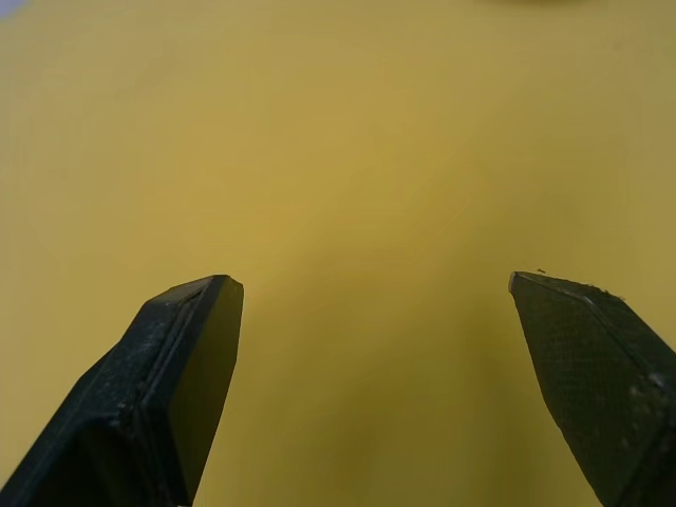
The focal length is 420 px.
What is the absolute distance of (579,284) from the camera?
0.080 m

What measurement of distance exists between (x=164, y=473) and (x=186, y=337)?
0.064 ft

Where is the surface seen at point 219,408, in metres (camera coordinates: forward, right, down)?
(0.082, -0.023, 0.031)

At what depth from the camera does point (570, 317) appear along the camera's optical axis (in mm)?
76

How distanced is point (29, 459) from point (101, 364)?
1.4 centimetres

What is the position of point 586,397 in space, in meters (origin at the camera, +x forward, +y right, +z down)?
(0.072, 0.044, 0.025)

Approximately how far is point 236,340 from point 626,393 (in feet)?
0.243

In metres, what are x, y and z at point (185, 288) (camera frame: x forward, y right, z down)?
(0.080, -0.029, 0.007)

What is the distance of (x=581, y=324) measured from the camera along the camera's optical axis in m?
0.073

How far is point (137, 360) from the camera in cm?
6.2

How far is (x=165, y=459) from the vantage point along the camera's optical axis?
6.0 cm

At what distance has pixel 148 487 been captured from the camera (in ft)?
0.194

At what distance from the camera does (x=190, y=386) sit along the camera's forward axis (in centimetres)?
6.5

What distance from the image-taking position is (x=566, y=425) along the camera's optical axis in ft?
0.254

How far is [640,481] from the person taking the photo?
0.200 ft
